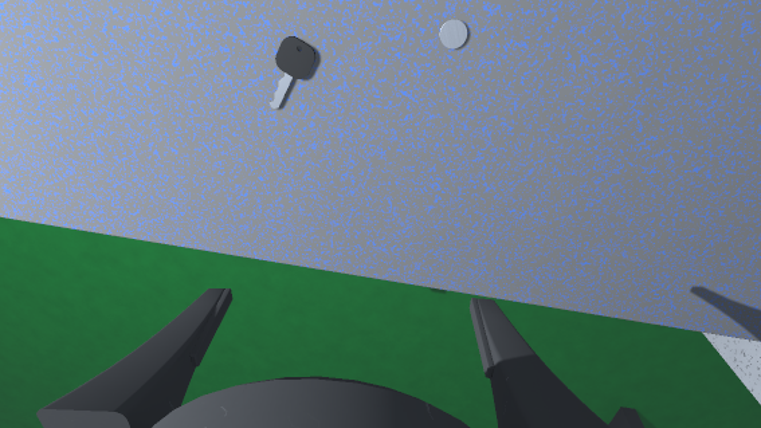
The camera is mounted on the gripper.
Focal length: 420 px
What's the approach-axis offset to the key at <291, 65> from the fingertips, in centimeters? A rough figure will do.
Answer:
The key at <291, 65> is 22 cm ahead.
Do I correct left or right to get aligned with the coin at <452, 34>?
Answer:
Should be right.
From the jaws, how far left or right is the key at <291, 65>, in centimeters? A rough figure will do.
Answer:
I'd say 6 cm left.
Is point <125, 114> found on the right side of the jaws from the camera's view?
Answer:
No.
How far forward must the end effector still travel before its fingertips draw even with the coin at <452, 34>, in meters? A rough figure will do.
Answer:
0.22 m more.
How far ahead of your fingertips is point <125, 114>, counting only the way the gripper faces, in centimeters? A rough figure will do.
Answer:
23 cm in the pointing direction.
